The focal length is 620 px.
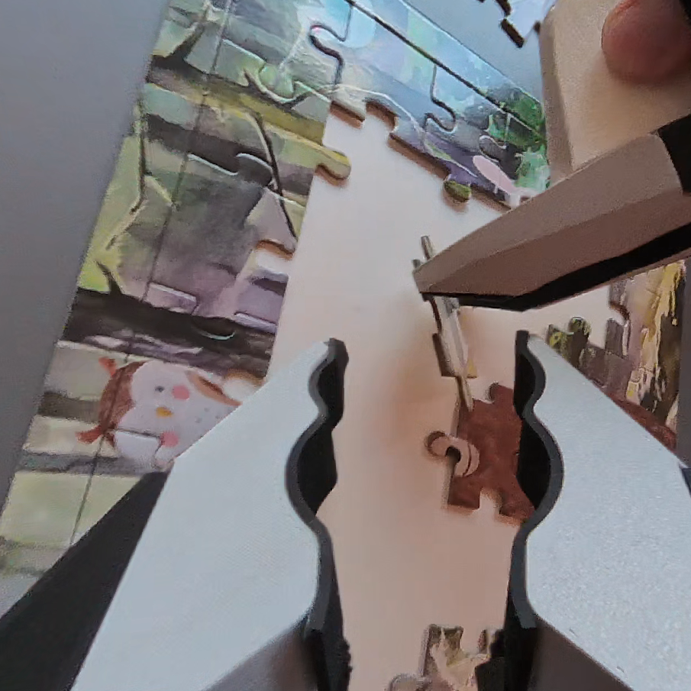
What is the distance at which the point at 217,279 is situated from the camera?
0.517 feet

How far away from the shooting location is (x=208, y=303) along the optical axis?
0.16 meters

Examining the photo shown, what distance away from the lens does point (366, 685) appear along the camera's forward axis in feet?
0.50

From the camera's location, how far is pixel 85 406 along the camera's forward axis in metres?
0.14

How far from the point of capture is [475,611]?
17.3cm
